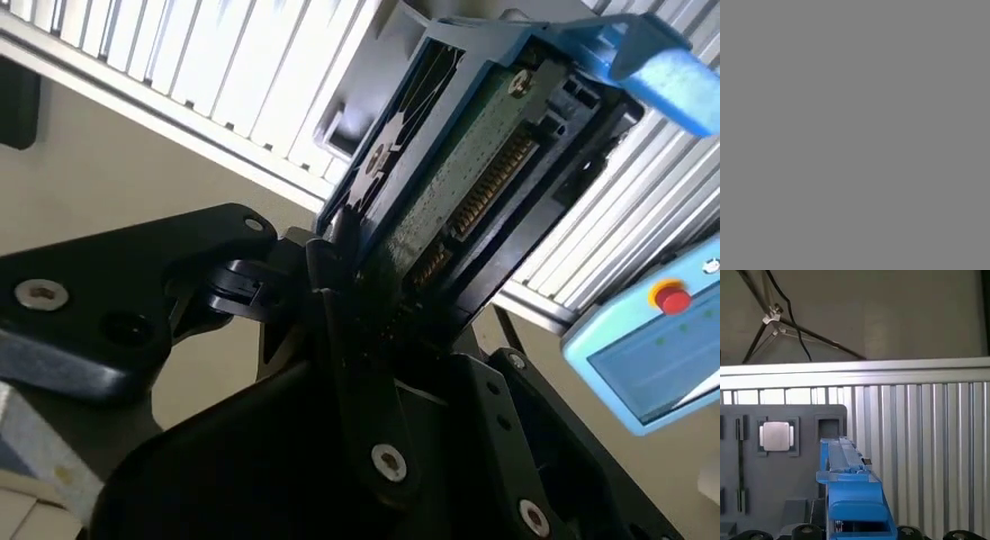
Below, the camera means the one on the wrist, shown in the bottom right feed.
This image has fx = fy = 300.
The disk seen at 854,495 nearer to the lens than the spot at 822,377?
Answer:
Yes.
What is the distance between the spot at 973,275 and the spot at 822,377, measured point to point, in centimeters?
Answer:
I'd say 117 cm.
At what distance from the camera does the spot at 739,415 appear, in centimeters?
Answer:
Roughly 43 cm.
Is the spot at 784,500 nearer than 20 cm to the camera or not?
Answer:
No.
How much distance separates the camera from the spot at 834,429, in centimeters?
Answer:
45 cm from the camera.
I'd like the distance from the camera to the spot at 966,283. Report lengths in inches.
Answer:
53 in.
